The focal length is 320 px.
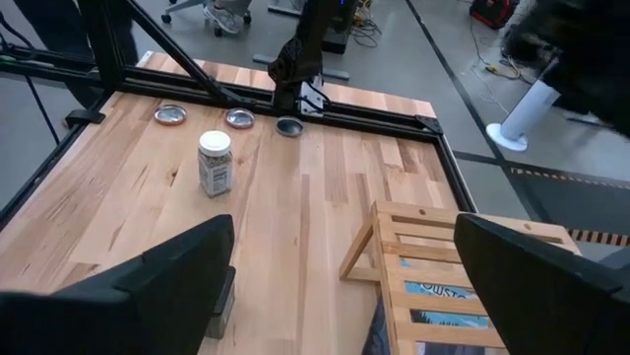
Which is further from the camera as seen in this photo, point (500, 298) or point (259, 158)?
point (259, 158)

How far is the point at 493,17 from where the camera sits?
3769mm

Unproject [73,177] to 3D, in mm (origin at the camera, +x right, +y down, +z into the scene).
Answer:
(-382, 2, 506)

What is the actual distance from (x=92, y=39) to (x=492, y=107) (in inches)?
104.81

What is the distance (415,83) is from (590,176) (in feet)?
4.371

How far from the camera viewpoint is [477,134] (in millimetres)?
2198

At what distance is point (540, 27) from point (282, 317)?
404 mm

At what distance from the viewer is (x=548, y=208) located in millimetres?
1799

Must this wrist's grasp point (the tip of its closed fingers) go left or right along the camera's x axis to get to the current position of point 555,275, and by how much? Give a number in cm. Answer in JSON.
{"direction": "right", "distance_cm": 4.1}

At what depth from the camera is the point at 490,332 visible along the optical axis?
28.6 centimetres

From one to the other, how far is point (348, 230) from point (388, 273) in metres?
0.237

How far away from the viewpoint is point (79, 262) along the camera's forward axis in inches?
16.56

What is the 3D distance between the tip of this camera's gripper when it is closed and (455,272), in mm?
263

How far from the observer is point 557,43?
0.188m

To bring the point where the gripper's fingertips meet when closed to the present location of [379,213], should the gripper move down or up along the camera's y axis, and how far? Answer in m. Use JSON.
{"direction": "down", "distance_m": 0.024}

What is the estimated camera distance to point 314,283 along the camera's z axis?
18.37 inches

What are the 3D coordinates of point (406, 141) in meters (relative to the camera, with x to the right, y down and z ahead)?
(0.219, -0.080, 0.753)

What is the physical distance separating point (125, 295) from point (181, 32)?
108.28 inches

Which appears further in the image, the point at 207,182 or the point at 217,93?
the point at 217,93

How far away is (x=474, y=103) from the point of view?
250.2 centimetres

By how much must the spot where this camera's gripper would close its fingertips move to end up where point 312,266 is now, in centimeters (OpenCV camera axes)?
(-1.1, 11.9, 37.6)

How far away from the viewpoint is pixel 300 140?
67.8cm

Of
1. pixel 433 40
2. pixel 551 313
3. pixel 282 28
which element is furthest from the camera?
pixel 433 40

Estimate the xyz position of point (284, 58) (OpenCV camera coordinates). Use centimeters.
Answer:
(-5.6, -23.4, 64.2)

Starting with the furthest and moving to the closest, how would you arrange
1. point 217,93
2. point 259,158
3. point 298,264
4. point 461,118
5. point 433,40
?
point 433,40, point 461,118, point 217,93, point 259,158, point 298,264

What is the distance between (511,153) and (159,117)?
2191 millimetres
